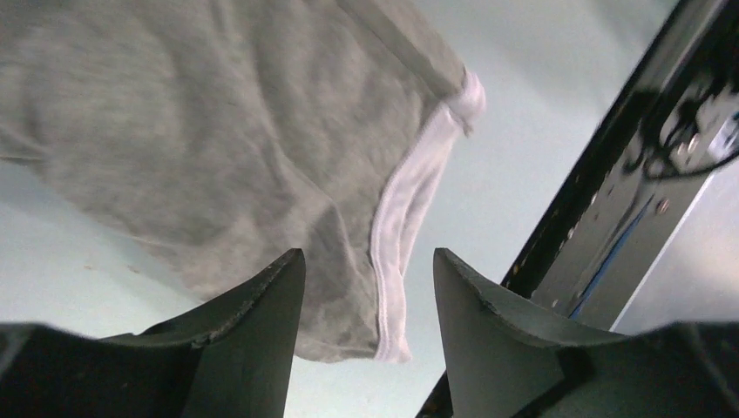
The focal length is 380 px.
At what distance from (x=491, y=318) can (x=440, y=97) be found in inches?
5.65

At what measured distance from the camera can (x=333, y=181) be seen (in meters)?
0.19

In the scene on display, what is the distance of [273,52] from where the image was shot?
173mm

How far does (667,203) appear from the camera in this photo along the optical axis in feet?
1.07

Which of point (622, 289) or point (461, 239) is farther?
point (622, 289)

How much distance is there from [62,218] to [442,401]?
0.904ft

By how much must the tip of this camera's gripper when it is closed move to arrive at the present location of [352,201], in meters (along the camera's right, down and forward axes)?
(-0.009, -0.023, 0.050)

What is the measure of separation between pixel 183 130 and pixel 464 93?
0.14m

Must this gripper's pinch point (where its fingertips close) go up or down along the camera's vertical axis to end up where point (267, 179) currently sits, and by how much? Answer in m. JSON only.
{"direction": "up", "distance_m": 0.033}

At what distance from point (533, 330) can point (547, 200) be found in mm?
229

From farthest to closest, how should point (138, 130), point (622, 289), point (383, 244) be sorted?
point (622, 289)
point (383, 244)
point (138, 130)

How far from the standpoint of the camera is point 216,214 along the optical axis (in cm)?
16.7

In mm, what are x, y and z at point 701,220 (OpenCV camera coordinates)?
(320, 11, 362)

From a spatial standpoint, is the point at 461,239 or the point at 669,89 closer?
the point at 461,239

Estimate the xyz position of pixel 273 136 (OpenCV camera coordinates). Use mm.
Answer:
(-46, -34, 176)

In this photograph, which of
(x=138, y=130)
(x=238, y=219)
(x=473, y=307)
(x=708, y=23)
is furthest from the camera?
(x=708, y=23)

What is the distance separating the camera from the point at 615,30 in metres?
0.26

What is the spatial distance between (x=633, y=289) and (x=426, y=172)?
26.0 cm

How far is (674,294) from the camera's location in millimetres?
380

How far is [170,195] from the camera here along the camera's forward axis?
15.9 cm

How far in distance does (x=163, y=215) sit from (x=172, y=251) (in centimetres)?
1.6

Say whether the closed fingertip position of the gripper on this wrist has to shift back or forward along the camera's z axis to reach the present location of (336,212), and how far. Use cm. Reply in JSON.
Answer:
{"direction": "forward", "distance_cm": 3.6}

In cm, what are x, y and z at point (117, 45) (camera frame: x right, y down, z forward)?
(-9.8, -6.3, 14.3)

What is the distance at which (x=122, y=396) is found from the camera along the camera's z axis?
47 mm

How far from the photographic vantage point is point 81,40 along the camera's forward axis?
5.40 inches

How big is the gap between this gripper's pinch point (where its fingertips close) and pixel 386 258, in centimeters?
7.1

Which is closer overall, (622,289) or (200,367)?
(200,367)
